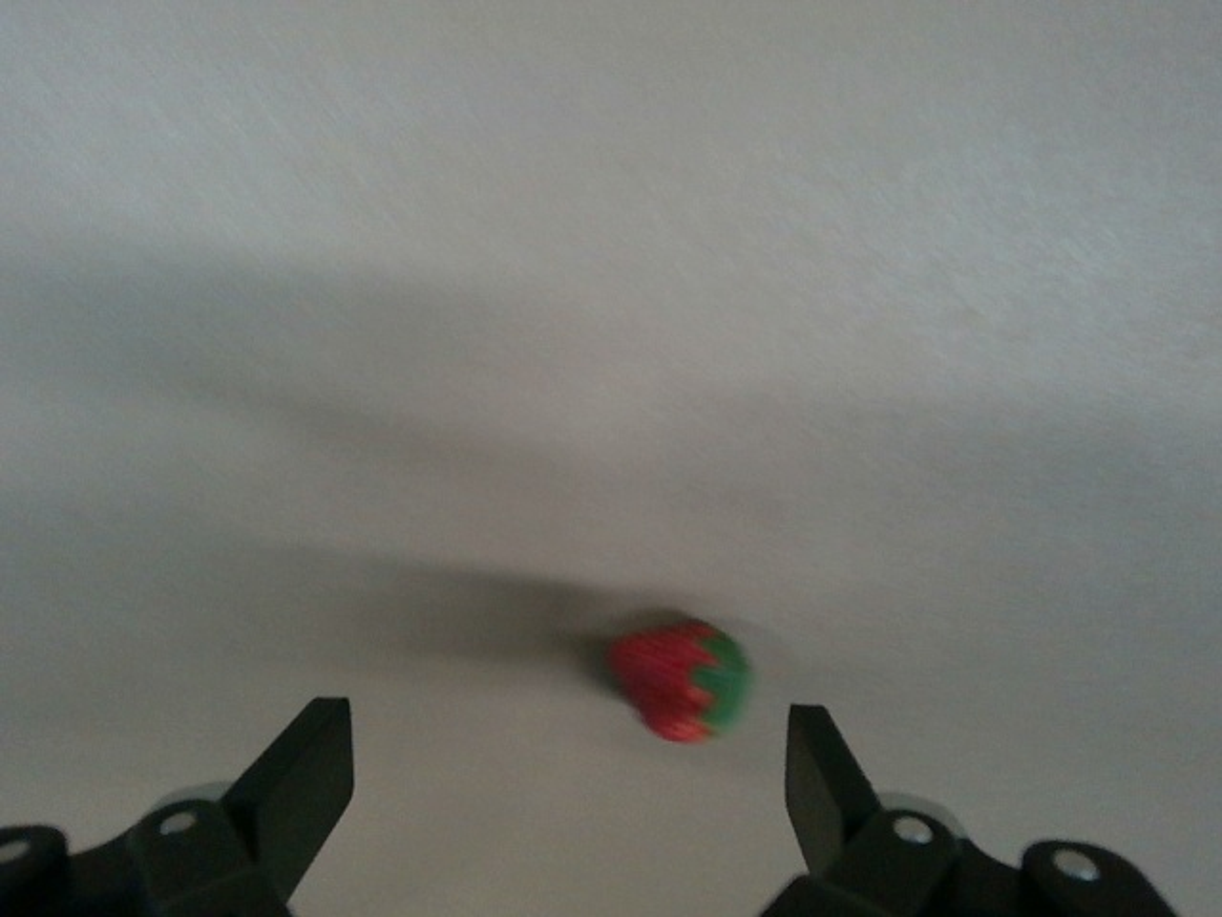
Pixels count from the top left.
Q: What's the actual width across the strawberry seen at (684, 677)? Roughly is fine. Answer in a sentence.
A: The real-world width of the strawberry seen at (684, 677) is close to 3 cm.
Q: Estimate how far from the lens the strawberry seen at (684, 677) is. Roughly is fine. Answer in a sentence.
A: As far as I can tell, the strawberry seen at (684, 677) is 19 cm from the camera.
